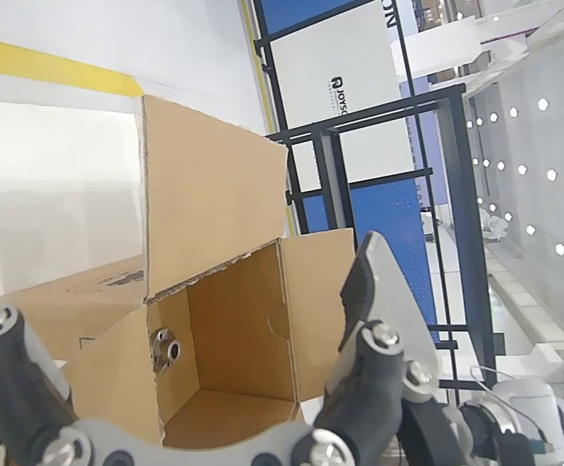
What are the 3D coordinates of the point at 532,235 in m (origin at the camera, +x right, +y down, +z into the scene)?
(3.313, 0.023, 5.424)

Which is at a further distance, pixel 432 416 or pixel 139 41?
pixel 139 41

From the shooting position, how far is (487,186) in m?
5.592

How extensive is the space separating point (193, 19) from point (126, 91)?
0.960 m

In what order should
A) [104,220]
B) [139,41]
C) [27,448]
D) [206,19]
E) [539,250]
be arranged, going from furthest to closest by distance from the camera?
[539,250] > [206,19] > [139,41] > [104,220] > [27,448]

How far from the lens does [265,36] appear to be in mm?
3026

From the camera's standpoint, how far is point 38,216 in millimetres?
291

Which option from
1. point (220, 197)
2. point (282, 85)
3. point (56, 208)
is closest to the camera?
point (220, 197)

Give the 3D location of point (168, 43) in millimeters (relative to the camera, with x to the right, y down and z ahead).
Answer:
(-566, -980, 1684)

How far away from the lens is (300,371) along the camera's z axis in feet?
1.644

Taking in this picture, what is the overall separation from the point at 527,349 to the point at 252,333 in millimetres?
5961

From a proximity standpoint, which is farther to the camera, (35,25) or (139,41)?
(139,41)

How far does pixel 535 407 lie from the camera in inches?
20.58

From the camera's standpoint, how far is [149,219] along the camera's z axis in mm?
185

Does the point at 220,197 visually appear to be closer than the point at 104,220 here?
Yes

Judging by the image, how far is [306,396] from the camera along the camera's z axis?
50.4 centimetres

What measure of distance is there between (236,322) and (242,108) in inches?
88.86

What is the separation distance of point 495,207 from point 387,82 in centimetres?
361.6

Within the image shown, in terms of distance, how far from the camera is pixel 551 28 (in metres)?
3.846

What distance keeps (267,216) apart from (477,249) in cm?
80.8

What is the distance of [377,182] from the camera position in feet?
10.077

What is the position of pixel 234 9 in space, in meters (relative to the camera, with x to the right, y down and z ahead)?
(-0.345, -1.752, 2.658)

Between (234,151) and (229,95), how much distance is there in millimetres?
2221
